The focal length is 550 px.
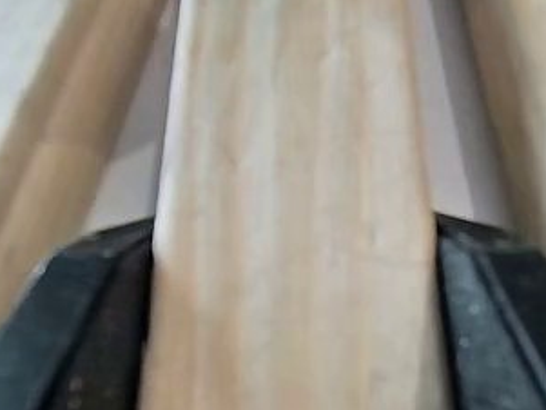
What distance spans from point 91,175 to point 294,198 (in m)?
0.044

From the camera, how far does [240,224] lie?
0.278 ft

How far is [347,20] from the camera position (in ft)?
0.333

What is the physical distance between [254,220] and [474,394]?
3.9cm

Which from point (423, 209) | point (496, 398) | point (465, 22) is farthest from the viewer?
point (465, 22)

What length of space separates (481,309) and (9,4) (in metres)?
0.093

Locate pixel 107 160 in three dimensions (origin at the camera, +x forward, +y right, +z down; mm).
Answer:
(112, -33, -9)

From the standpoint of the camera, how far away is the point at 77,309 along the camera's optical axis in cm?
6.7

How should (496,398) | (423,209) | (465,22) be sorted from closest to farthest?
(496,398) → (423,209) → (465,22)

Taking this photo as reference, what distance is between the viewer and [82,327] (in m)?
0.064

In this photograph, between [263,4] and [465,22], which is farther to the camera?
[465,22]

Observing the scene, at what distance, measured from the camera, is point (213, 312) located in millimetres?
78

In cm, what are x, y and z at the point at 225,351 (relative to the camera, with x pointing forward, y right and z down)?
(7.6, -0.6, 2.0)

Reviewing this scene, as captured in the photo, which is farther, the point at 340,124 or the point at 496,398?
the point at 340,124

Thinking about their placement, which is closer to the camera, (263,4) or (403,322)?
(403,322)

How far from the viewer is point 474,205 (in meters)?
0.107

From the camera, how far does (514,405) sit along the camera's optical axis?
60mm

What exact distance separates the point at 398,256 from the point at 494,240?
0.046ft

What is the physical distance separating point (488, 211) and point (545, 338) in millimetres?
49

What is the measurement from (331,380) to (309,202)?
0.027m

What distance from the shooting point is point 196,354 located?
7.6 cm

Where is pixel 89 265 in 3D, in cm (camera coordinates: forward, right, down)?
(7.4, -2.5, 0.8)

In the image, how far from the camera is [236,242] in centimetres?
8.3
